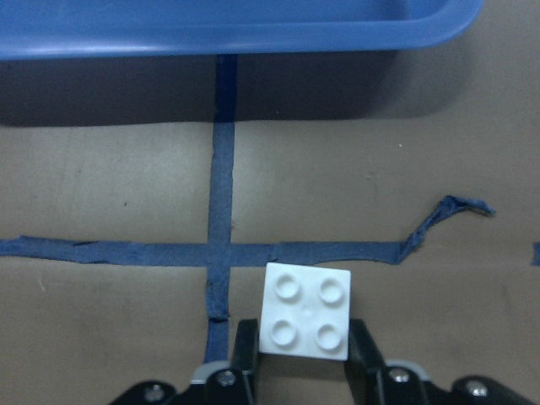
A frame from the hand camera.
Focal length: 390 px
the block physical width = 1.3 in
